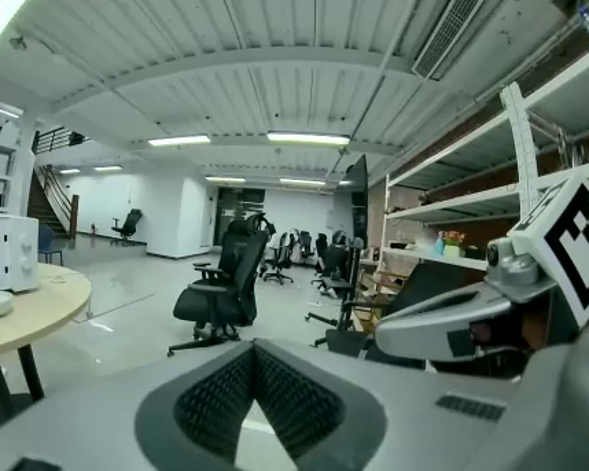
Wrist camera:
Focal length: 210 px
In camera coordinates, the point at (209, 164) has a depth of 5.10 m.
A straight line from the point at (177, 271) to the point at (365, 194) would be 3.91 m long.
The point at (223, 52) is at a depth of 1.72 m.
